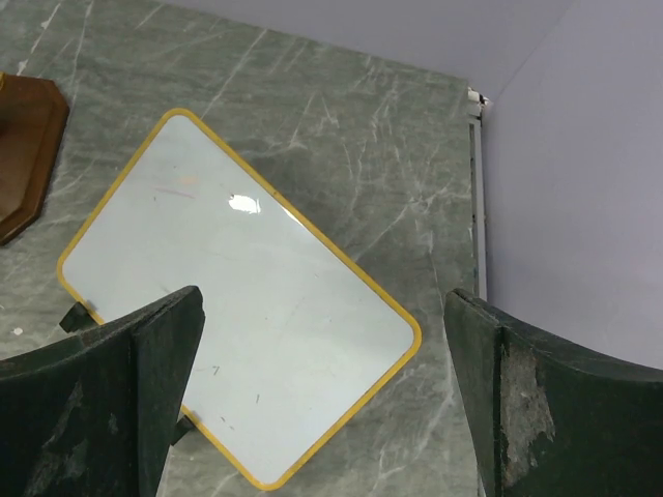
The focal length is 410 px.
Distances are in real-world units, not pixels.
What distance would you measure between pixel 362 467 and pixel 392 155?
38.5cm

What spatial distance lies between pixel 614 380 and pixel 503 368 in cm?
3.9

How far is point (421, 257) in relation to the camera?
1.684ft

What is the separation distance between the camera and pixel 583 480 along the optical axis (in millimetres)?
73

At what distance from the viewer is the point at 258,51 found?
0.587 metres

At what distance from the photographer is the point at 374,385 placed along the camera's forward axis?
1.103 ft

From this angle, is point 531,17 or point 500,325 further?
point 531,17

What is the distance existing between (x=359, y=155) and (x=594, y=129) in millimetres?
272

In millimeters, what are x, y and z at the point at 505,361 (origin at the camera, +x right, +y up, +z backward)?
(41, -28, -99)

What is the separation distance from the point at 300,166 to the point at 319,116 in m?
0.088

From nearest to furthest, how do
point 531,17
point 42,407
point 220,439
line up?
point 42,407, point 220,439, point 531,17

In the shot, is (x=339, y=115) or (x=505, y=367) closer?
(x=505, y=367)

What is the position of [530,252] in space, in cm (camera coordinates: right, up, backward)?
(23.0, -0.8, -48.7)

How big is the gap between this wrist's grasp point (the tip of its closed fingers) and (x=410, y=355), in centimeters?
20.4

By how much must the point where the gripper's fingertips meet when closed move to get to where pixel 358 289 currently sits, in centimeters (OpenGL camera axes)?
(1.9, -1.9, -18.6)

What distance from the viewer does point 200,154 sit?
1.166 feet

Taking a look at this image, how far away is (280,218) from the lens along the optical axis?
34.5 cm

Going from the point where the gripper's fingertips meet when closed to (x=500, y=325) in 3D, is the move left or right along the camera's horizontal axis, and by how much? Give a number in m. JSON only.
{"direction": "right", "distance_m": 0.045}

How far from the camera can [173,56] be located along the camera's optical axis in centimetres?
55.3

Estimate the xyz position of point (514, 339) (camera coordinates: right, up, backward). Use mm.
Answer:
(41, -22, -95)

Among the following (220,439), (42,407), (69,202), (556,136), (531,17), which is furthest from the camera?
(531,17)

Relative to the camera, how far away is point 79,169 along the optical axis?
465 mm

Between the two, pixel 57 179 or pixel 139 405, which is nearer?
pixel 139 405

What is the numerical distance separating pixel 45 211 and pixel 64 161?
6.6cm

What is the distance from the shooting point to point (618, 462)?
6.4 centimetres

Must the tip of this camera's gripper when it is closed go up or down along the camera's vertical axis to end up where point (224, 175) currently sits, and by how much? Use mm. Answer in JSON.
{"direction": "up", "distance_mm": 78}

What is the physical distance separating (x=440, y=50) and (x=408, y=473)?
565 millimetres
